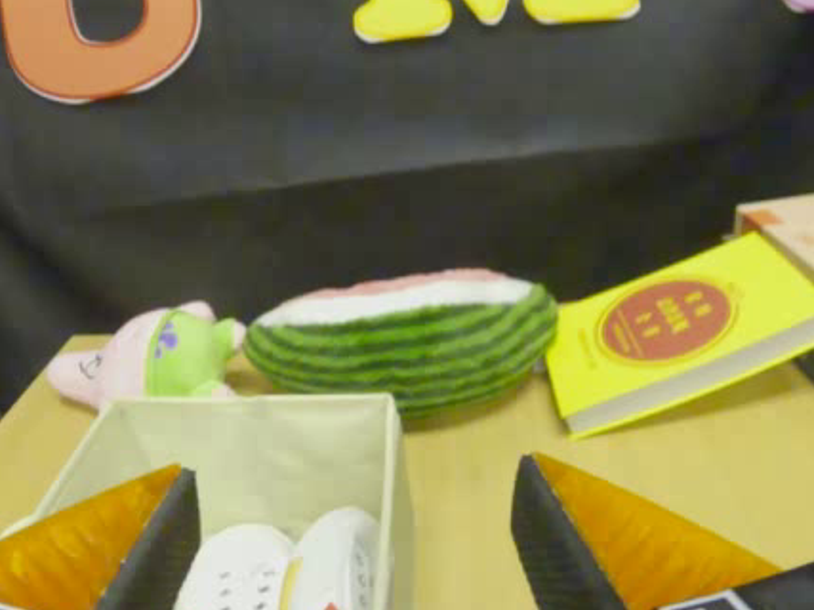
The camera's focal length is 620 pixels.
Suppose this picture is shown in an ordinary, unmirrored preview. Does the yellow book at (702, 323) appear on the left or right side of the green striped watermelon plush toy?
right
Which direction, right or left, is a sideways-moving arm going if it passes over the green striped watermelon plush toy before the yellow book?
right
